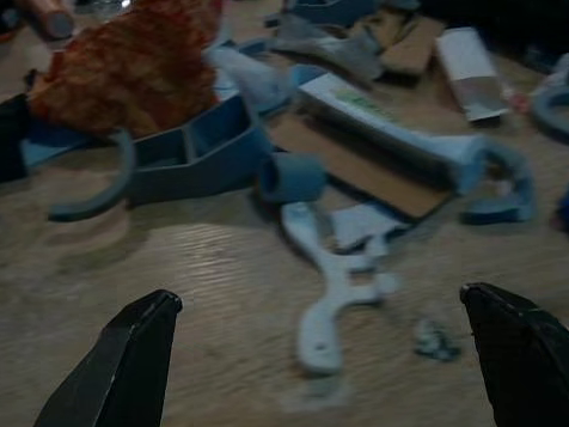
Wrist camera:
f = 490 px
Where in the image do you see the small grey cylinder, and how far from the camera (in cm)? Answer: (289, 178), 28 cm
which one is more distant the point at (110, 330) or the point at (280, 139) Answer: the point at (280, 139)
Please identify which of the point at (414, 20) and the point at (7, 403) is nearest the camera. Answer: the point at (7, 403)
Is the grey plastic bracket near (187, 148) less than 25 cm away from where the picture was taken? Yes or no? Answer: no
